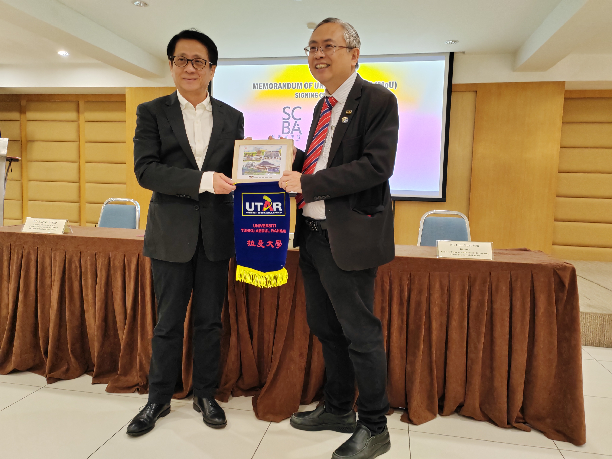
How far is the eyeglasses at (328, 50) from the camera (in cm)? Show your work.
Opposite edges: (304, 51), (352, 47)
True size ≈ 18.5 cm
Apparent size = √((352 − 304)² + (51 − 47)²) = 48 px
Focal length ≈ 480 px
Depth = focal length × true size / apparent size = 480 × 18.5 / 48 = 185.0 cm
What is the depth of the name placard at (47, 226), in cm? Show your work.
Opposite edges: (23, 225), (71, 228)
True size ≈ 26.2 cm
Apparent size = √((71 − 23)² + (228 − 225)²) = 48 px
Depth = focal length × true size / apparent size = 480 × 26.2 / 48 = 262.0 cm
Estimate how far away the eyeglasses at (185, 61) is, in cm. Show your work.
Opposite edges: (169, 58), (208, 62)
True size ≈ 15.7 cm
Apparent size = √((208 − 169)² + (62 − 58)²) = 39 px
Depth = focal length × true size / apparent size = 480 × 15.7 / 39 = 193.2 cm
